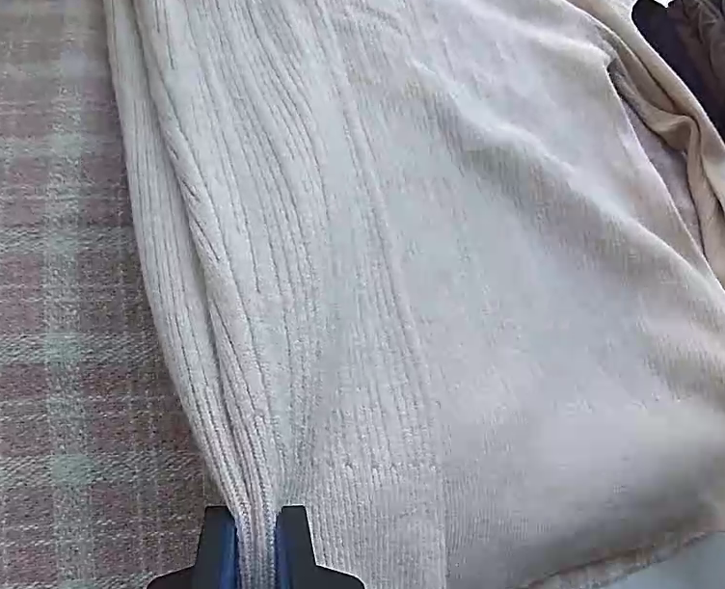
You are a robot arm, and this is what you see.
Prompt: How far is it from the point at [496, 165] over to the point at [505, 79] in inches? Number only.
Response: 2.9

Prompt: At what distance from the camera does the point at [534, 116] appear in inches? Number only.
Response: 11.6

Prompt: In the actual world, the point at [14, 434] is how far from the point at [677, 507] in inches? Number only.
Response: 10.2

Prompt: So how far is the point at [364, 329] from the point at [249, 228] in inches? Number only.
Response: 1.7

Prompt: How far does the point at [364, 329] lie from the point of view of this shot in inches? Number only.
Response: 6.4

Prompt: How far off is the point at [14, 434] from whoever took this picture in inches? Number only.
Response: 6.1

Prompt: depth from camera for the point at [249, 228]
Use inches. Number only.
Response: 5.7

